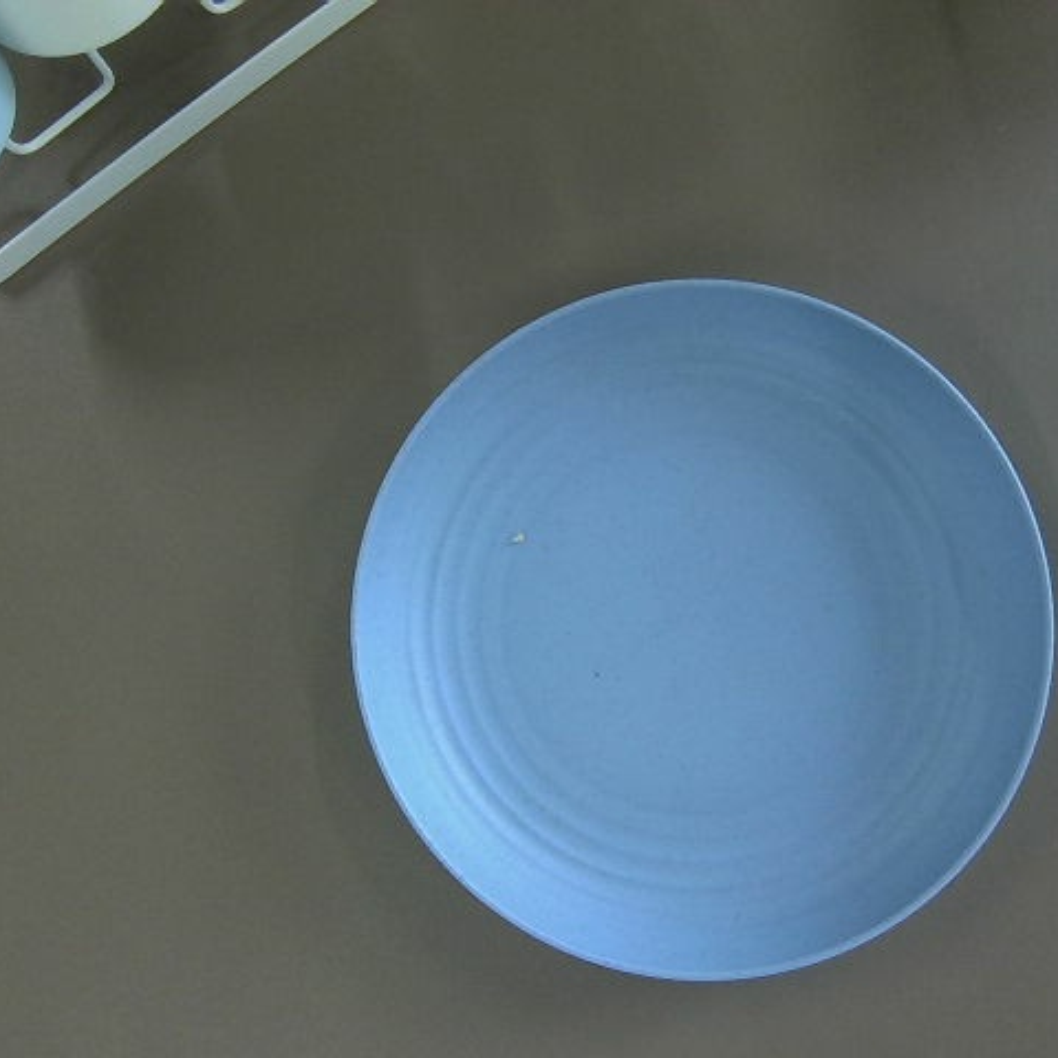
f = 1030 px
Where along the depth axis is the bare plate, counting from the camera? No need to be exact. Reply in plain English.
Somewhere near 36 cm.

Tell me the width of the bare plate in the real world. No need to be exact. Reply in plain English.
I'd put it at 23 cm.

